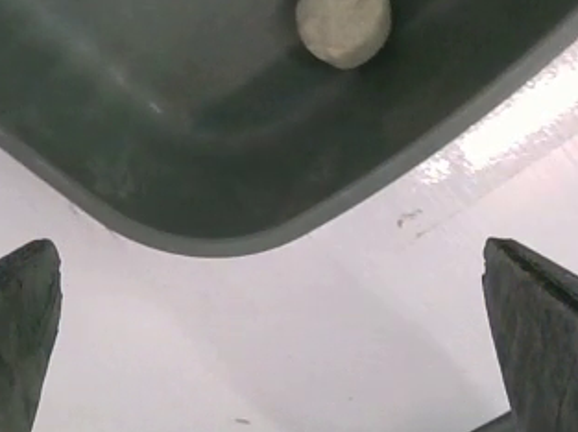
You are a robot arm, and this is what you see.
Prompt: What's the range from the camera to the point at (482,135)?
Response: Approximately 29.4cm

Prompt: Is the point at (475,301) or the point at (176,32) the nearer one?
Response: The point at (176,32)

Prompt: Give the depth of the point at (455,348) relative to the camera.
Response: Approximately 35.4cm

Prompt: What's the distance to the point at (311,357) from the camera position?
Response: Approximately 36.3cm

